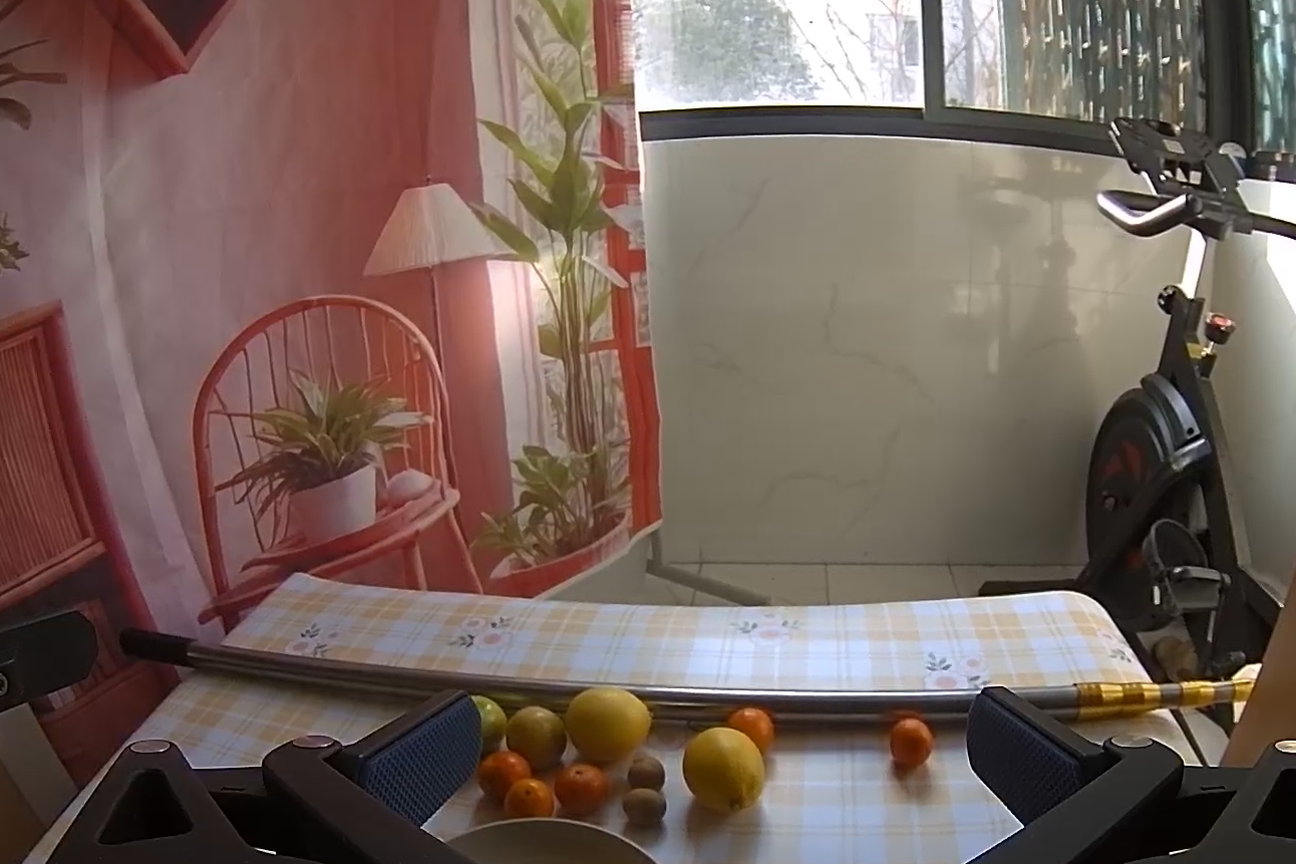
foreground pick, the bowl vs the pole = the bowl
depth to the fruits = 21.2 inches
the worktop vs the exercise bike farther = the exercise bike
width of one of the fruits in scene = 2.5 inches
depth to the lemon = 19.0 inches
